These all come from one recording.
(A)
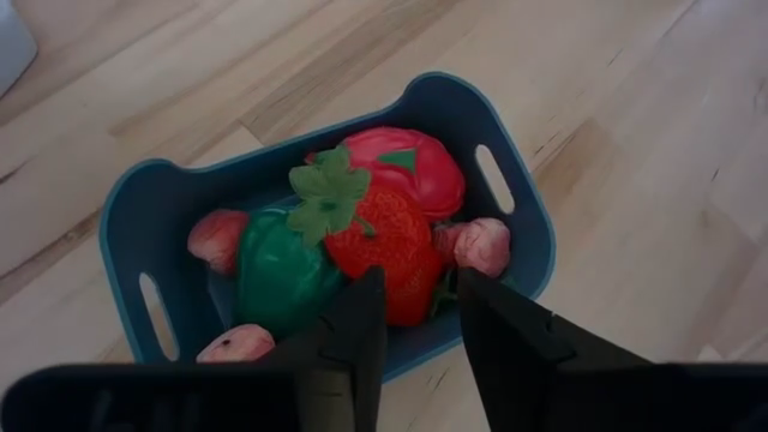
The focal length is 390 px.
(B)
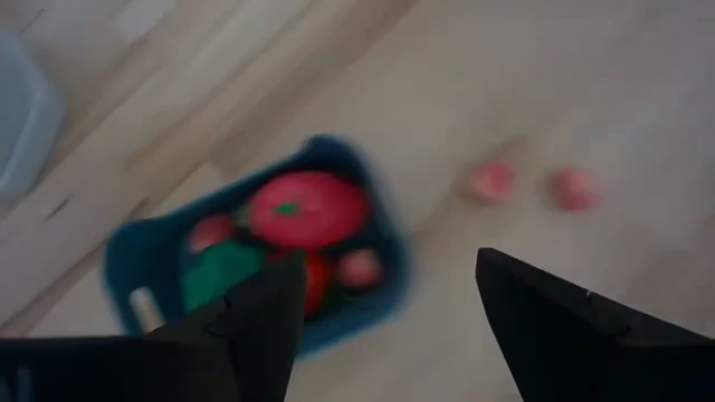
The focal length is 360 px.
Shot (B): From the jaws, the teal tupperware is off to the left as seen in the photo.
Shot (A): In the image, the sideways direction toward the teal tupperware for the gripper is right.
